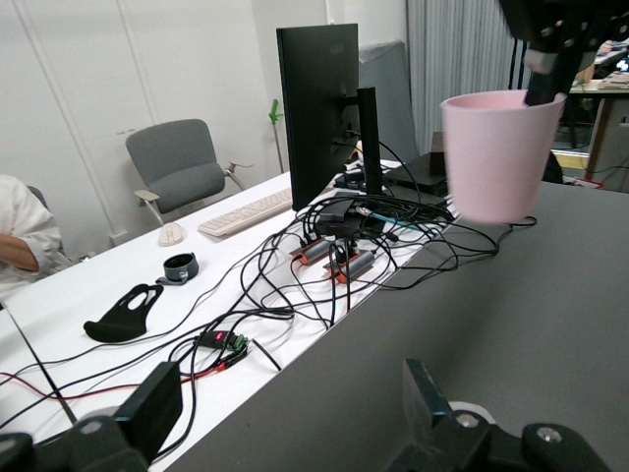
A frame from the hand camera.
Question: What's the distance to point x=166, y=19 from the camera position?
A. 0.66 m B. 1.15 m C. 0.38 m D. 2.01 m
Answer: D

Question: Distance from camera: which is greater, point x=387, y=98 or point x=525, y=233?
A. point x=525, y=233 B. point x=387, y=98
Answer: B

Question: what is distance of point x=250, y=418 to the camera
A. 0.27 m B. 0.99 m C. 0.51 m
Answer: C

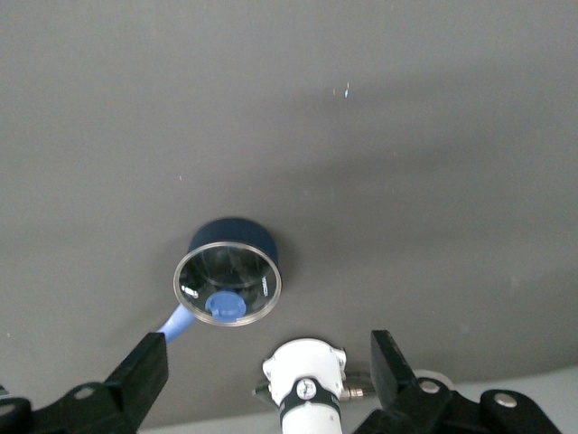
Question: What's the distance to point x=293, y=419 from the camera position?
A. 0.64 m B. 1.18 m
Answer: A

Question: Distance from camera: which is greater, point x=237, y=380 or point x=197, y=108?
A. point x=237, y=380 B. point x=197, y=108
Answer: A

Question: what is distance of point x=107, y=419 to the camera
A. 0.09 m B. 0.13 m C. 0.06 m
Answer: A

